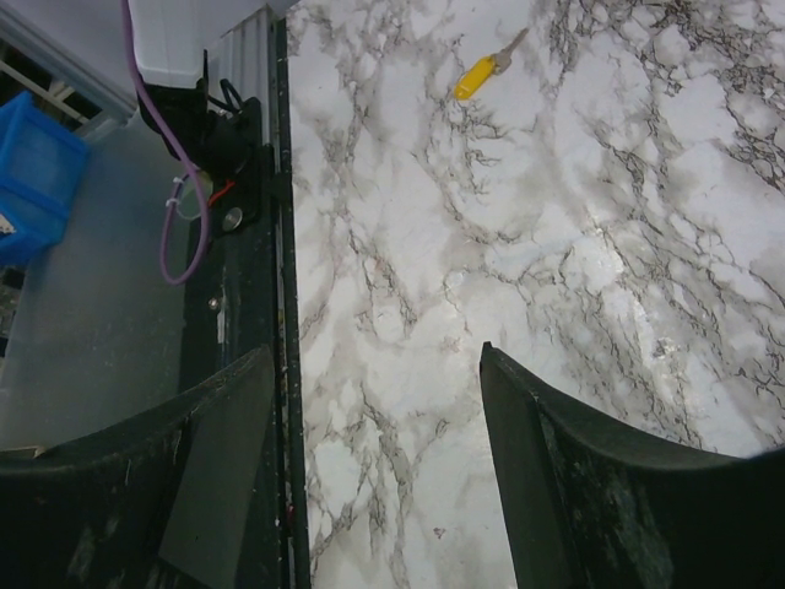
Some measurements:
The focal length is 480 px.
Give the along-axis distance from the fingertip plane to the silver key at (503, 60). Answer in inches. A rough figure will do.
15 inches from the fingertips.
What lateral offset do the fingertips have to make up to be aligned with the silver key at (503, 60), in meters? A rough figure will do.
It's 0.11 meters right.
